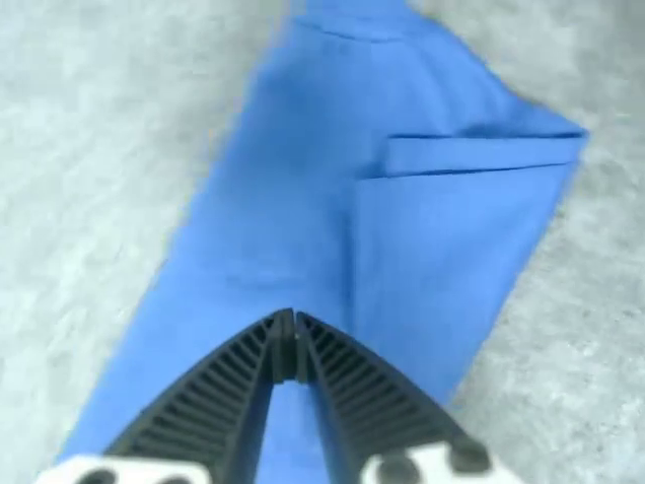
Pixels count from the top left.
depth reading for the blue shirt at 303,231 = 21.2 cm.
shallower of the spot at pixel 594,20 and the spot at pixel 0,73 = The spot at pixel 594,20.
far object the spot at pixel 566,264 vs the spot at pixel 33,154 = The spot at pixel 33,154.
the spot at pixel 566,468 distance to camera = 20.3 cm.
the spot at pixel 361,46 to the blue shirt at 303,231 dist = 8.6 cm.
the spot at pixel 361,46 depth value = 20.2 cm.
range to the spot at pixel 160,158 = 22.4 cm.
